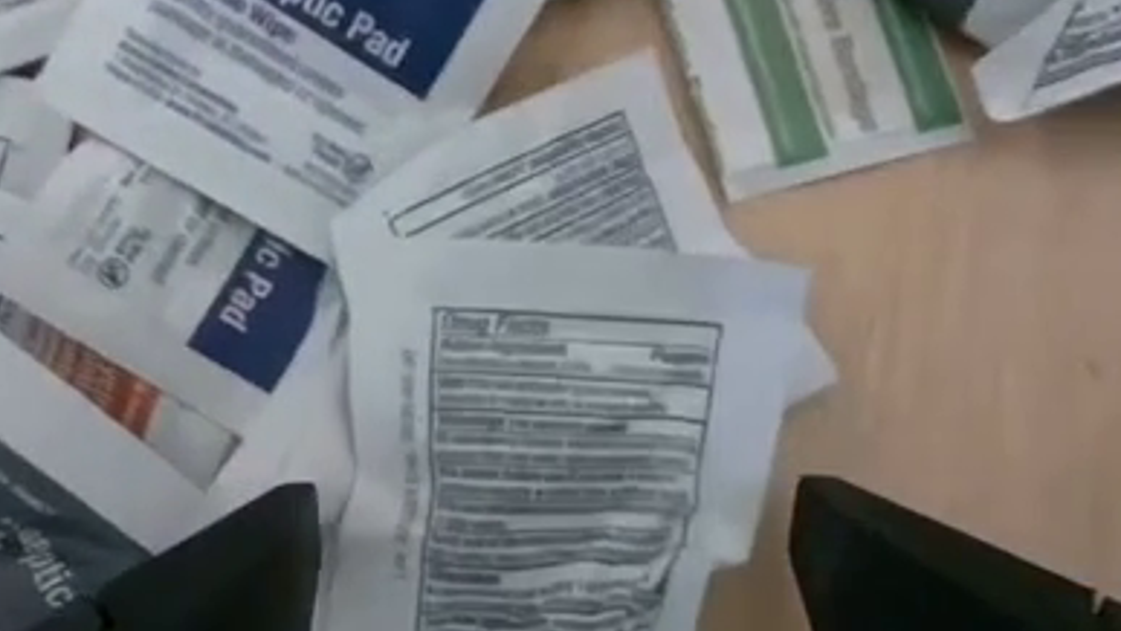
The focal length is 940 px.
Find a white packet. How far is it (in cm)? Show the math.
Pixel: (560, 473)
Endpoints: (357, 466), (765, 480)
Span in the image = √((765 - 357)² + (480 - 466)²) = 408 px
Real span ≈ 5.1 cm
Depth = focal length · real span / span in the image = 940 · 5.1 / 408 = 11.8 cm
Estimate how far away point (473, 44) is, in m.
0.12
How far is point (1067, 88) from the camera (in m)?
0.12
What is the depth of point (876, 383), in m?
0.12
